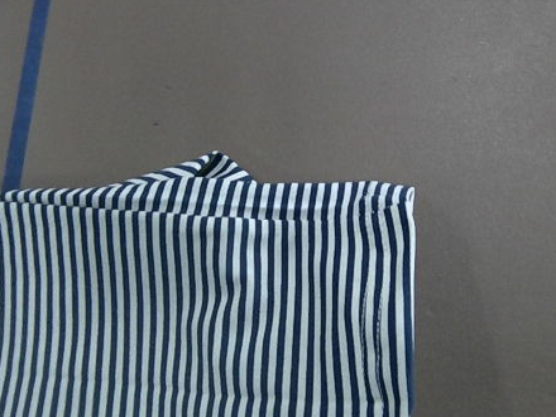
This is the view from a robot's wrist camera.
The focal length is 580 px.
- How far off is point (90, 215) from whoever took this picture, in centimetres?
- 27 centimeters.
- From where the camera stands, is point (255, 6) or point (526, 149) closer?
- Point (526, 149).
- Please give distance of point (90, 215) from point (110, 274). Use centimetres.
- 3 centimeters.
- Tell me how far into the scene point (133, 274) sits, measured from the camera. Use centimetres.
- 27 centimeters.
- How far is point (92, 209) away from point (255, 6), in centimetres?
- 14 centimeters.
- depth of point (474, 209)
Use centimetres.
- 26 centimeters.
